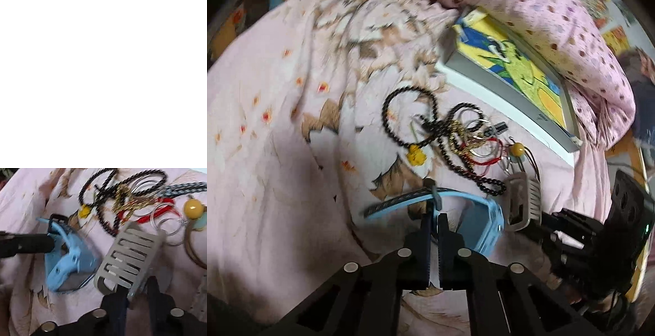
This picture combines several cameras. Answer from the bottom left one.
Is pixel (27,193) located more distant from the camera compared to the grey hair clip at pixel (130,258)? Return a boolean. true
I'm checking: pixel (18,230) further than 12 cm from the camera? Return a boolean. true
